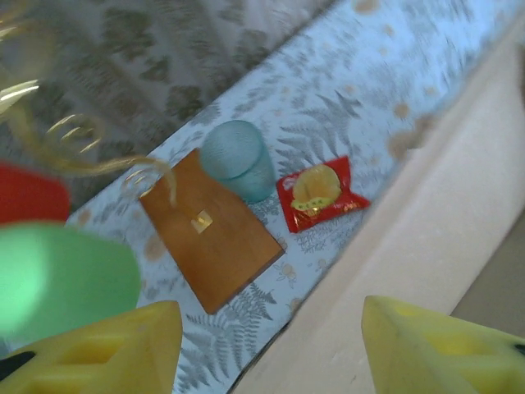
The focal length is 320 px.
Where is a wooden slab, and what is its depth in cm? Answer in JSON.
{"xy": [209, 238], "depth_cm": 41.8}
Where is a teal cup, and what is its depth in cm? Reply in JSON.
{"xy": [238, 160], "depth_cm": 35.1}
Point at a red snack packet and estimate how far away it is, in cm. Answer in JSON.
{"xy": [320, 193], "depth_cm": 38.4}
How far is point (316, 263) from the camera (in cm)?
38.2
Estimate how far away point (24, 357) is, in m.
0.063
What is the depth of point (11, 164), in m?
0.440
